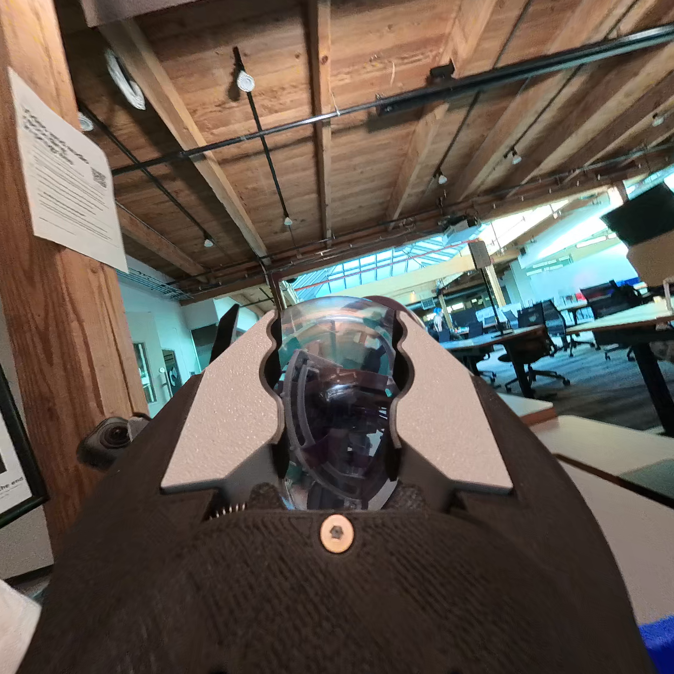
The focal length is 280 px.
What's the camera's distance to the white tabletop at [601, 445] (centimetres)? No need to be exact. Approximately 54 centimetres.
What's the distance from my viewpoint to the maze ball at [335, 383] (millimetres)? Approximately 151 millimetres.
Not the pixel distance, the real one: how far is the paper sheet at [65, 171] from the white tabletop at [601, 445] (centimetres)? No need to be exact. Approximately 143 centimetres.
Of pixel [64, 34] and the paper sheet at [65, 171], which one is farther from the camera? Pixel [64, 34].
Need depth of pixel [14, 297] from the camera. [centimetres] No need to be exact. Approximately 68 centimetres.
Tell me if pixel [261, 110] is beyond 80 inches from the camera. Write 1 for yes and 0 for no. 1
